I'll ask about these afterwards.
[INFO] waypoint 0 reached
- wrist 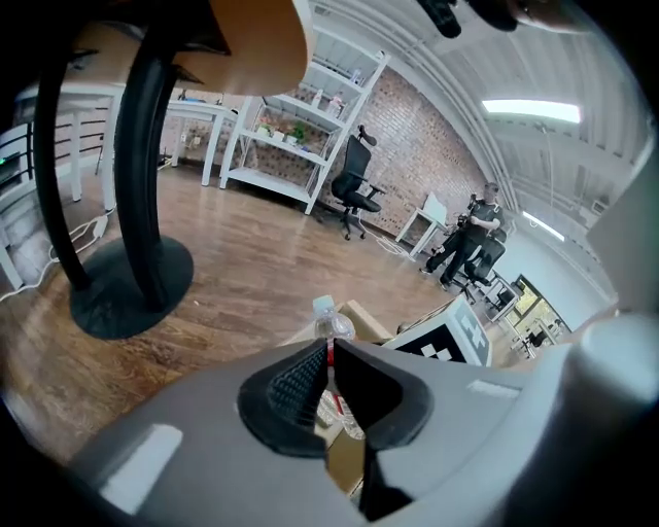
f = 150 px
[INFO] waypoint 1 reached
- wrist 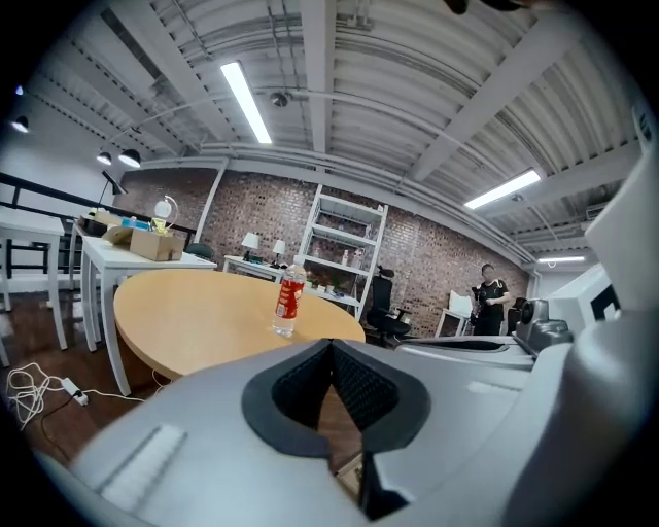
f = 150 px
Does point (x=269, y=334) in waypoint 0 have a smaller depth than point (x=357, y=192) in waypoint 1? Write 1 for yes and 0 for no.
1
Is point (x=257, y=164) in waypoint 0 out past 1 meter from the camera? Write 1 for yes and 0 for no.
1
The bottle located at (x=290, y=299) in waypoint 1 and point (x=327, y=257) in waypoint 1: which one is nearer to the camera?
The bottle located at (x=290, y=299) in waypoint 1.
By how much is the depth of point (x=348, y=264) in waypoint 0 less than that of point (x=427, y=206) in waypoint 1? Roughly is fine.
1.4 meters.
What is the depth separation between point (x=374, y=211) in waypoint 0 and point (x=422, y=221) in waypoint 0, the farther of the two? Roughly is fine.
1.1 meters.
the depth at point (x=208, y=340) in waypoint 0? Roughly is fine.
0.4 meters.
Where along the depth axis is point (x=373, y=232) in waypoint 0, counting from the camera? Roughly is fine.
2.4 meters.
